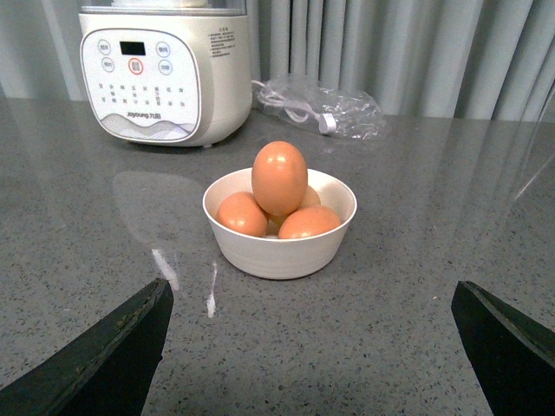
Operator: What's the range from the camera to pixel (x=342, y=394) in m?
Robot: 0.179
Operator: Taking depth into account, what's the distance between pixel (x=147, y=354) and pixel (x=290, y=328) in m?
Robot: 0.140
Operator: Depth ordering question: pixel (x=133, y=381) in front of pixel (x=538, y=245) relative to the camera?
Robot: Yes.
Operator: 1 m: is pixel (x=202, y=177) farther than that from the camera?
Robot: No.
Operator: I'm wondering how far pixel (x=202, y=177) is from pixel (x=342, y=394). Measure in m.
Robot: 0.295
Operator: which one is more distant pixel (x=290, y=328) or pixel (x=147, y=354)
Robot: pixel (x=290, y=328)
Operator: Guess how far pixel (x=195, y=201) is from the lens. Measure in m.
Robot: 0.358
